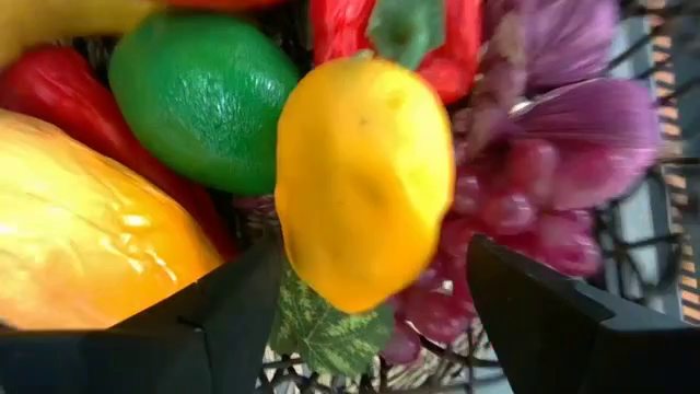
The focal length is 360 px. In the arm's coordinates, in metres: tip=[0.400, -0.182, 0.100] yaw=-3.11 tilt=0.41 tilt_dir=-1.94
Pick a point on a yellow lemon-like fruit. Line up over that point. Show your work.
Yellow lemon-like fruit: at (361, 180)
Where the gripper would land: (381, 255)
Error right in the image ≈ -0.008 m
Error up in the image ≈ 0.021 m
Image right, in the arm's axes = (cos(yaw), sin(yaw)) = (cos(-3.11), sin(-3.11)) = (-1.000, -0.032)
Image up, in the arm's axes = (-sin(yaw), cos(yaw)) = (0.032, -1.000)
Move = error right × image right + error up × image up = -0.008 × (-1.000, -0.032) + 0.021 × (0.032, -1.000) = (0.009, -0.021) m
Goal = tip + move = (0.400, -0.182) + (0.009, -0.021) = (0.409, -0.203) m
Distance to move = √(0.009² + (-0.021)²) = 0.023 m
Lined up before the move (within 0.02 m)? 0.023 ≥ 0.02, so no
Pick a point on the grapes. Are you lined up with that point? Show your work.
Grapes: at (514, 197)
Where the gripper would land: (381, 255)
Error right in the image ≈ 0.048 m
Error up in the image ≈ 0.018 m
Image right, in the arm's axes = (cos(yaw), sin(yaw)) = (cos(-3.11), sin(-3.11)) = (-1.000, -0.032)
Image up, in the arm's axes = (-sin(yaw), cos(yaw)) = (0.032, -1.000)
Move = error right × image right + error up × image up = 0.048 × (-1.000, -0.032) + 0.018 × (0.032, -1.000) = (-0.047, -0.020) m
Goal = tip + move = (0.400, -0.182) + (-0.047, -0.020) = (0.353, -0.202) m
Distance to move = √((-0.047)² + (-0.020)²) = 0.051 m
Lined up (within 0.02 m)? 0.051 ≥ 0.02, so no
